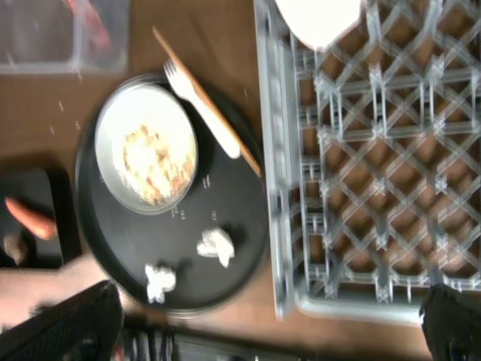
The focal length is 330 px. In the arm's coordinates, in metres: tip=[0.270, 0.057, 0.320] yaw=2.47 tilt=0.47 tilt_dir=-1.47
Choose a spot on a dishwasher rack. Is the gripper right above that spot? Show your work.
Dishwasher rack: at (430, 185)
Where the gripper would land: (362, 186)
Error right in the picture ≈ 0.075 m
Error up in the picture ≈ 0.004 m
Picture right, in the arm's axes = (cos(yaw), sin(yaw)) = (cos(2.47), sin(2.47)) = (-0.783, 0.622)
Picture up, in the arm's axes = (-sin(yaw), cos(yaw)) = (-0.622, -0.783)
Move = error right × picture right + error up × picture up = 0.075 × (-0.783, 0.622) + 0.004 × (-0.622, -0.783) = (-0.061, 0.044) m
Target = tip + move = (0.270, 0.057) + (-0.061, 0.044) = (0.209, 0.101) m
Length of the move = √((-0.061)² + 0.044²) = 0.075 m
Lined up (within 0.02 m)? 0.075 ≥ 0.02, so no
